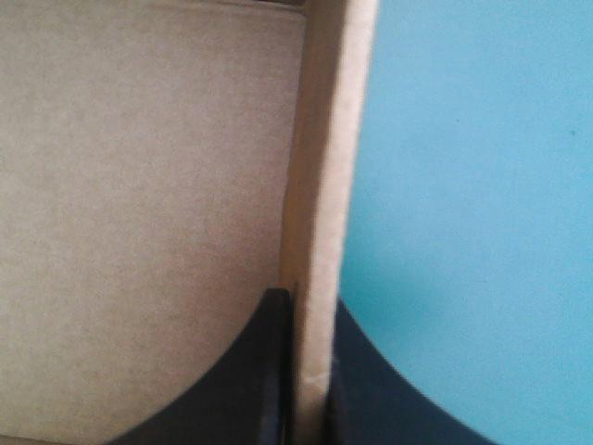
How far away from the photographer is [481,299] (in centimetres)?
17.6

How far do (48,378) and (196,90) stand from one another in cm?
12.5

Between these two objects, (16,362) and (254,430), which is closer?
(254,430)

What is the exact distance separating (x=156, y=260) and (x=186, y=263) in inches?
0.46

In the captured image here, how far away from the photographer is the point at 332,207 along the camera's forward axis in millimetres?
80

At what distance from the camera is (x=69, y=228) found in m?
0.18

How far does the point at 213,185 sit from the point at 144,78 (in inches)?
1.88

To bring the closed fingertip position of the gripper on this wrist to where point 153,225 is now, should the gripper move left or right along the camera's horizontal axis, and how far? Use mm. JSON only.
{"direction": "left", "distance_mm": 55}

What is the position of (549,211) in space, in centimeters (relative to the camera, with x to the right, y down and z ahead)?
(9.7, 0.4, 17.5)

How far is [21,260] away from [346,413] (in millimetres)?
157

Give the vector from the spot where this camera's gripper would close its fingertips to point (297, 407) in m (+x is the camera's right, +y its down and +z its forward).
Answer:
(-0.001, 0.006, -0.038)

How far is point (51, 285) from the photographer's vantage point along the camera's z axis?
0.581 ft

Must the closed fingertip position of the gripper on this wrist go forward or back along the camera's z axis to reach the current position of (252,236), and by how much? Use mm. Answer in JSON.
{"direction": "forward", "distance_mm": 51}

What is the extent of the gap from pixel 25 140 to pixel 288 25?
0.11 m

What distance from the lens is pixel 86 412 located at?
0.18 metres

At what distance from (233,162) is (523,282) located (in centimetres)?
11.9

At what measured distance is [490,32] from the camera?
177mm

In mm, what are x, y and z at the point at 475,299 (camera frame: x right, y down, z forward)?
(69, 38, 176)

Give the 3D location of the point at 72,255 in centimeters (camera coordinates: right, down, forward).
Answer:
(-8.5, 2.1, 17.6)

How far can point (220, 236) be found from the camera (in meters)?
0.17

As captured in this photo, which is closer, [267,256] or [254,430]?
[254,430]

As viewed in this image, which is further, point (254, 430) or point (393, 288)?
point (393, 288)

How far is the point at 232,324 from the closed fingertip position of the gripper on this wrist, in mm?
61

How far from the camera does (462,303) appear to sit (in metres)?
0.18

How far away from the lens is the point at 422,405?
2.76 inches
